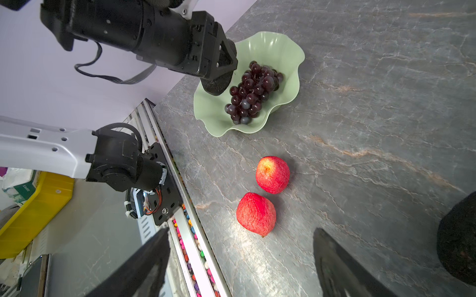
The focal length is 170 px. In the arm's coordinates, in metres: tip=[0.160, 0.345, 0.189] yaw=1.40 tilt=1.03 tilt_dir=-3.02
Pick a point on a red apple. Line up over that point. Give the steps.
Red apple: pixel (273, 168)
Where the gripper would land: (293, 238)
Offset right in the picture ~ -0.006 m
Offset up in the picture ~ 0.084 m
Picture right, in the arm's axes = (cos(yaw), sin(yaw)) = (cos(1.40), sin(1.40)) = (0.170, 0.985)
Picture up, in the arm's axes = (-sin(yaw), cos(yaw)) = (-0.985, 0.170)
Move = offset right * picture right + offset up * picture up = -0.006 * (0.170, 0.985) + 0.084 * (-0.985, 0.170) = (-0.084, 0.008) m
Goal = tip + move = (0.160, 0.345) + (-0.084, 0.008) = (0.076, 0.353) m
Distance to move = sqrt((-0.084)**2 + 0.008**2) = 0.084 m
Lined up before moving (within 0.02 m)? 0.084 >= 0.02, so no
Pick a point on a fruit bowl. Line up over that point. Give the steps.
Fruit bowl: pixel (268, 47)
Where the gripper would land: (293, 238)
Offset right in the picture ~ 0.010 m (as if seen from straight overhead; perspective puts the point's pixel left of the landing spot)
Offset up in the picture ~ 0.329 m
Picture right, in the arm's axes = (cos(yaw), sin(yaw)) = (cos(1.40), sin(1.40)) = (0.170, 0.985)
Picture up, in the arm's axes = (-sin(yaw), cos(yaw)) = (-0.985, 0.170)
Move = offset right * picture right + offset up * picture up = 0.010 * (0.170, 0.985) + 0.329 * (-0.985, 0.170) = (-0.322, 0.066) m
Goal = tip + move = (0.160, 0.345) + (-0.322, 0.066) = (-0.162, 0.411) m
Distance to move = sqrt((-0.322)**2 + 0.066**2) = 0.329 m
Lined up before moving (within 0.02 m)? 0.329 >= 0.02, so no
